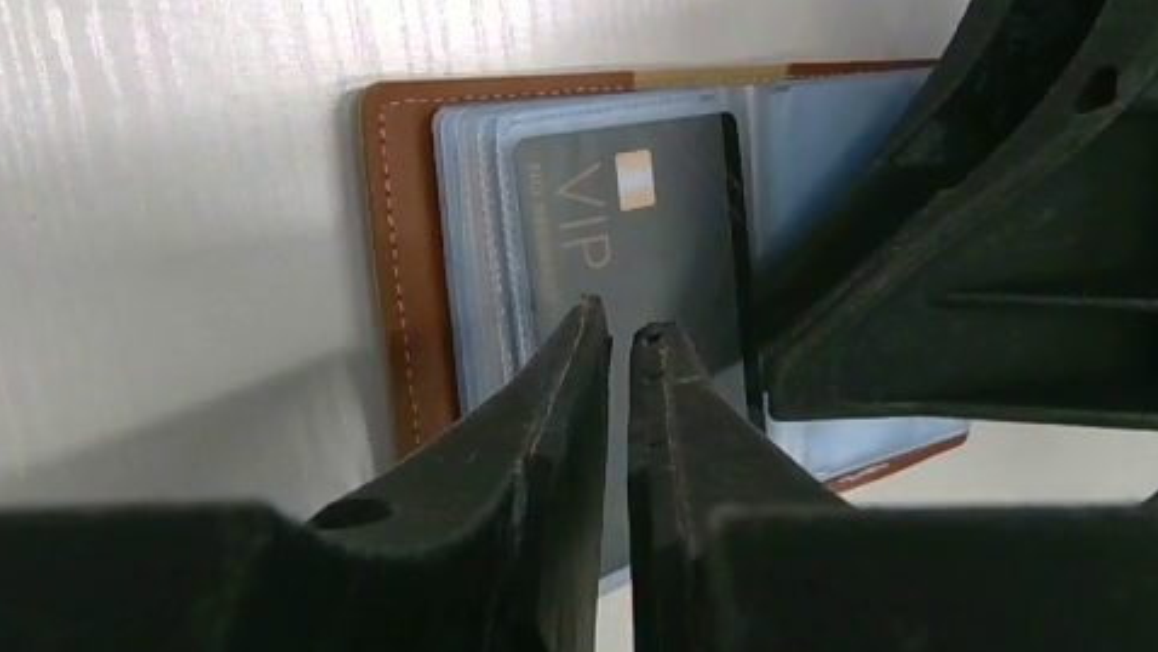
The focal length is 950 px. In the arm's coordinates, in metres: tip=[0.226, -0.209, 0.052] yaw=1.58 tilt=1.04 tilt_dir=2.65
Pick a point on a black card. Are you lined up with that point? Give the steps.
Black card: pixel (633, 209)
Going straight down, the gripper lands at: (499, 319)
Offset right in the image ≈ 0.021 m
Offset up in the image ≈ 0.021 m
Image right, in the arm's axes = (cos(yaw), sin(yaw)) = (cos(1.58), sin(1.58)) = (-0.009, 1.000)
Image up, in the arm's axes = (-sin(yaw), cos(yaw)) = (-1.000, -0.009)
Move = offset right * image right + offset up * image up = 0.021 * (-0.009, 1.000) + 0.021 * (-1.000, -0.009) = (-0.021, 0.021) m
New position = tip + move = (0.226, -0.209) + (-0.021, 0.021) = (0.205, -0.188) m
Length of the move = sqrt((-0.021)^2 + 0.021^2) = 0.030 m
Lined up (within 0.02 m)? 0.030 >= 0.02, so no
